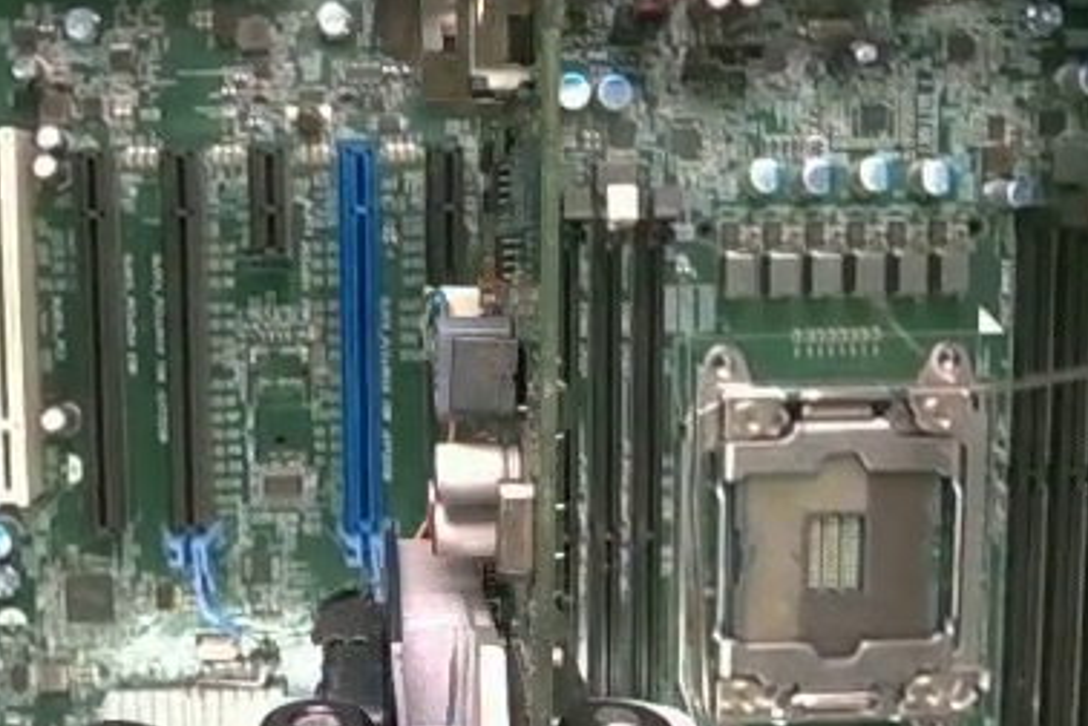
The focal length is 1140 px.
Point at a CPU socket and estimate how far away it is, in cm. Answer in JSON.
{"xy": [836, 499], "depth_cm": 27.3}
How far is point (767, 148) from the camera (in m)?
0.269
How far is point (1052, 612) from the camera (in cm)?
27.6
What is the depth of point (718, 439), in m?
0.272
